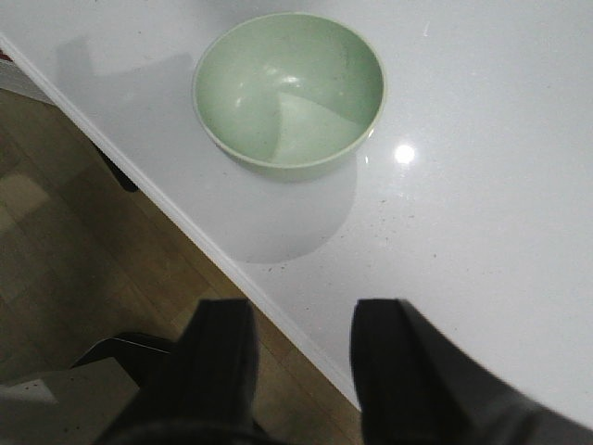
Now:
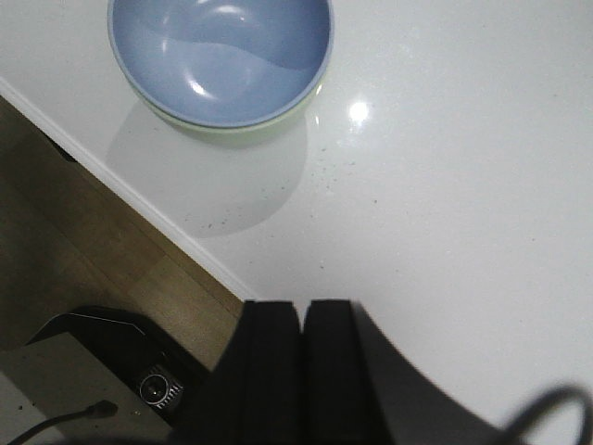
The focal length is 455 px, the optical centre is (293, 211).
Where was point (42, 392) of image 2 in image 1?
[86, 414]
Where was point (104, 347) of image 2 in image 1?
[145, 373]
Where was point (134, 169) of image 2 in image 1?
[197, 204]
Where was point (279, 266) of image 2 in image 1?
[328, 304]
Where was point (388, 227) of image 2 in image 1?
[438, 272]
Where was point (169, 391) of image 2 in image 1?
hidden
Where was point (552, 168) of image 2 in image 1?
out of view
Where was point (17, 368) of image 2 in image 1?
[65, 388]
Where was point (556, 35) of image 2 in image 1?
out of view
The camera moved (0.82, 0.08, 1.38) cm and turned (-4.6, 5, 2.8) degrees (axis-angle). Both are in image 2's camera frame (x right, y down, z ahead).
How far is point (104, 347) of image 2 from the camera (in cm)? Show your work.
Match in image 1: (145, 373)
Lens distortion: small
Without the rotation = (145, 373) rotated by (4.6, -5, -2.8) degrees = (112, 345)
Parallax in x = 112 - 104 = 8 px, too small to triangulate
Estimated depth ≈ 88.5 cm
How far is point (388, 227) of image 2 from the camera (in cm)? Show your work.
Match in image 1: (438, 272)
Lens distortion: small
Without the rotation = (438, 272) rotated by (4.6, -5, -2.8) degrees = (396, 228)
Parallax in x = 396 - 388 = 8 px, too small to triangulate
Estimated depth ≈ 31.7 cm
